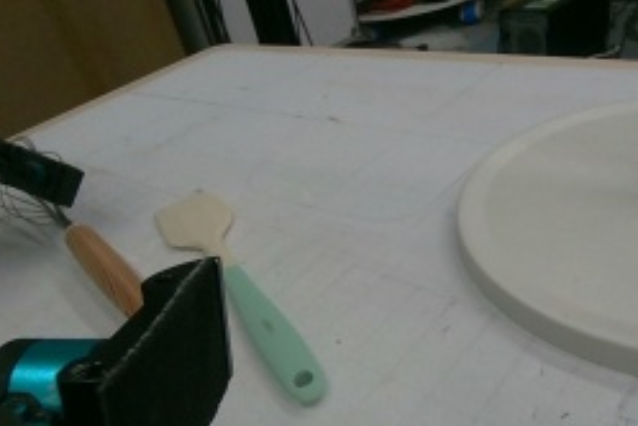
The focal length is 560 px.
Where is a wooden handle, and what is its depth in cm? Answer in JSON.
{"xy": [111, 273], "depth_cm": 28.1}
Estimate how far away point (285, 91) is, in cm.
50.8
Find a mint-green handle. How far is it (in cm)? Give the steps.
Location: (280, 347)
Opposite edges: (254, 346), (288, 323)
Size in the image = sqrt((288 - 254)**2 + (346 - 323)**2) = 41 px
Real size ~ 1.7 cm
Distance = focal length * real size / size in the image = 560 * 1.7 / 41 = 23.2 cm
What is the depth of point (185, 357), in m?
0.080
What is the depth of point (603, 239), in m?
0.233
